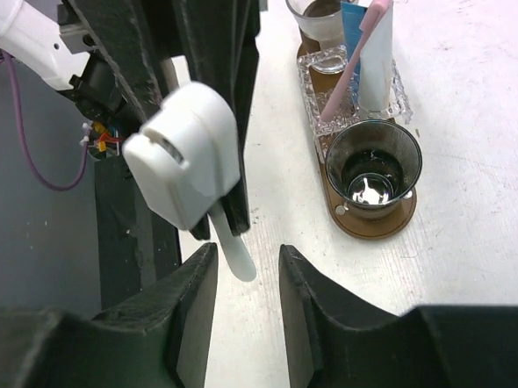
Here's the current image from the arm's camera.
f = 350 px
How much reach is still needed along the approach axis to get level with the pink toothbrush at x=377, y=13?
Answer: 21.3 centimeters.
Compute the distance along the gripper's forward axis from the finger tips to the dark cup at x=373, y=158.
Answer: 18.5 centimeters.
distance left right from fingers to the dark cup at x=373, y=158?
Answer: Right 12.5 centimeters.
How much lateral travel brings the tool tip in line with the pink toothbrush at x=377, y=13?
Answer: Right 10.1 centimeters.
